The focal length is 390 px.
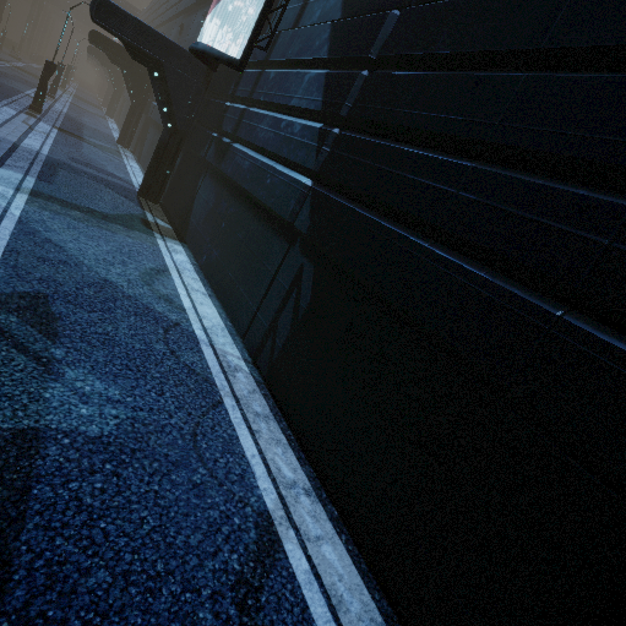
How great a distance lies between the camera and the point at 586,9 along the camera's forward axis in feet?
10.8

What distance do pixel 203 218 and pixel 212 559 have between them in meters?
8.51

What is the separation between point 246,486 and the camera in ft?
13.9

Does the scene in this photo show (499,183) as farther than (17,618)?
Yes

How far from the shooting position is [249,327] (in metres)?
7.14

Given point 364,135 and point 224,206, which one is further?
point 224,206

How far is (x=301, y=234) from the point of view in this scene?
612 centimetres

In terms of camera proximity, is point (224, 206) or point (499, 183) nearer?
point (499, 183)

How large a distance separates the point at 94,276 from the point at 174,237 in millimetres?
4687

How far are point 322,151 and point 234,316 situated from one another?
3.46m

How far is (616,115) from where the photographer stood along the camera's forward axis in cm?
294

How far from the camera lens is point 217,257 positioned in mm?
8934

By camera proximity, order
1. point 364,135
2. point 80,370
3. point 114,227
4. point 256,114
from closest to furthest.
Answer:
point 80,370
point 364,135
point 256,114
point 114,227

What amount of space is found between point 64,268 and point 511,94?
674 cm

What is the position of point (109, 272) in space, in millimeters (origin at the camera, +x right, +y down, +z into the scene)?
(-3683, -756, 7072)

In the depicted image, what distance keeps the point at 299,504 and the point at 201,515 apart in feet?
3.75

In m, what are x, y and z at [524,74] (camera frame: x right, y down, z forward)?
(2.07, -2.34, 3.64)

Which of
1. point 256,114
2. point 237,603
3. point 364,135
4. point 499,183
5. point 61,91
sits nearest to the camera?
point 237,603

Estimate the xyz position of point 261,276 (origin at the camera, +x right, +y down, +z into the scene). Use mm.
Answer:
(-945, -697, 7143)

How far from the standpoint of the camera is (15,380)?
396 centimetres

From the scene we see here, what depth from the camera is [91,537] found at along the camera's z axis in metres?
3.06

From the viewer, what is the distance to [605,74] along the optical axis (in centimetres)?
310

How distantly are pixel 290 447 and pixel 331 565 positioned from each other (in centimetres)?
151
